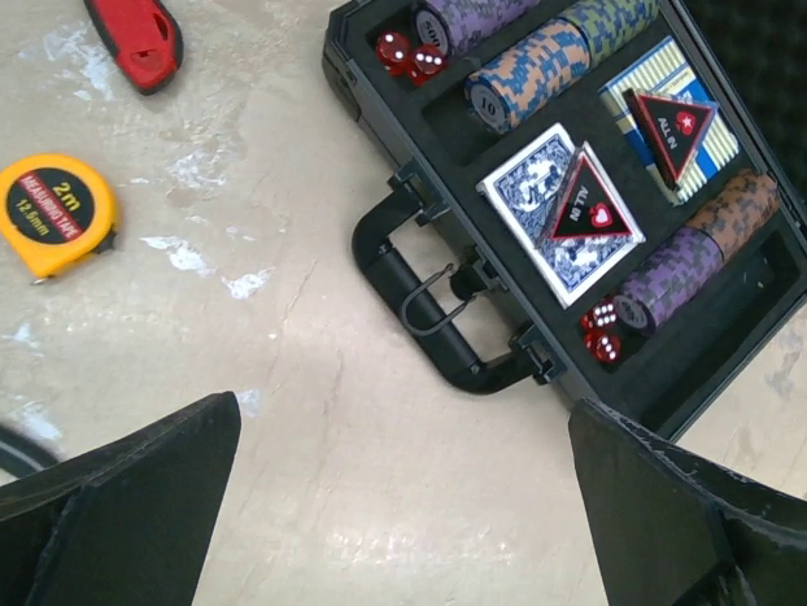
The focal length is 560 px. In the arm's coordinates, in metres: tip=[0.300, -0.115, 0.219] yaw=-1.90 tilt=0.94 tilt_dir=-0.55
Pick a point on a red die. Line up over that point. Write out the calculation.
Red die: at (391, 51)
Going straight down, the gripper lands at: (318, 375)
Offset right in the picture ≈ 0.031 m
Offset up in the picture ≈ 0.185 m
Picture right, in the arm's axes = (cos(yaw), sin(yaw)) = (cos(-1.90), sin(-1.90)) = (-0.323, -0.946)
Picture up, in the arm's axes = (-sin(yaw), cos(yaw)) = (0.946, -0.323)
Move = offset right · picture right + offset up · picture up = 0.031 · (-0.323, -0.946) + 0.185 · (0.946, -0.323) = (0.165, -0.089) m
Target = tip + move = (0.300, -0.115) + (0.165, -0.089) = (0.465, -0.204) m
Distance to move = √(0.165² + (-0.089)²) = 0.187 m
Lined up before the move (within 0.02 m)? 0.187 ≥ 0.02, so no
